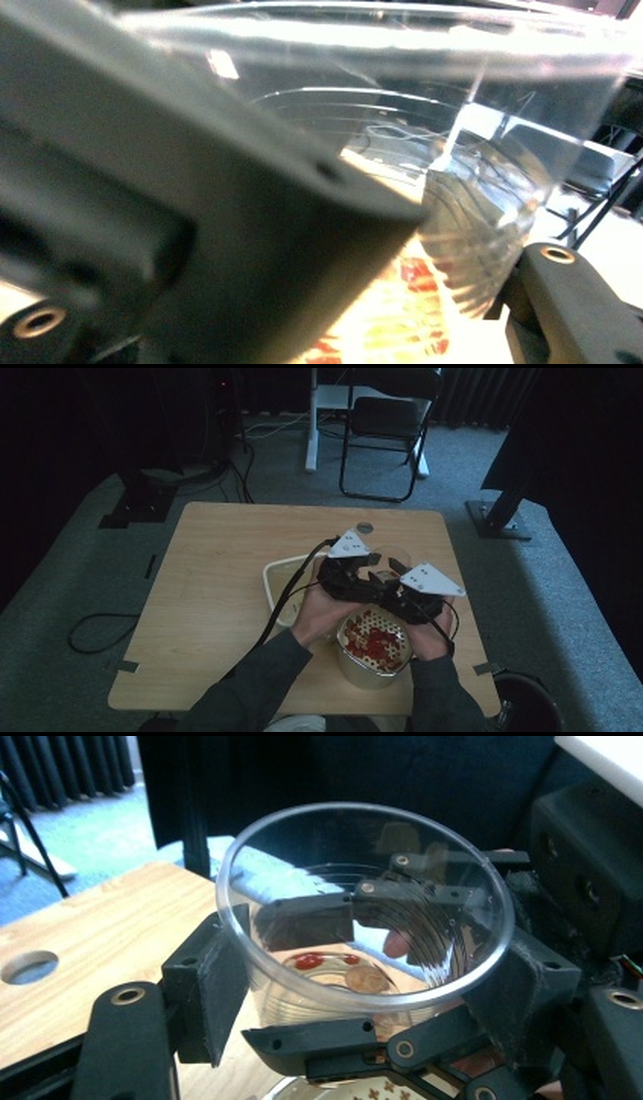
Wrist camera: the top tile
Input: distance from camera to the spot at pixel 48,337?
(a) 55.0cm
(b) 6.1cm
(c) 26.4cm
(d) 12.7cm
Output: (b)
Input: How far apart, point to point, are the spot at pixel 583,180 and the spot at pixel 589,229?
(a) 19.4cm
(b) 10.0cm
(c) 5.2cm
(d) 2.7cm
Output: (a)
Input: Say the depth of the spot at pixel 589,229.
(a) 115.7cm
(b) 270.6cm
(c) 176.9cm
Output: (a)
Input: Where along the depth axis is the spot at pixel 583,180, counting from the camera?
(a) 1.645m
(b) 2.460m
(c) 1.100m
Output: (c)
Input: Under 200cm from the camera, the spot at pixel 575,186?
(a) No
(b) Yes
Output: (b)
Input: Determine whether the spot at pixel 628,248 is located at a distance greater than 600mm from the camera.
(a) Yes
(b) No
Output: (a)
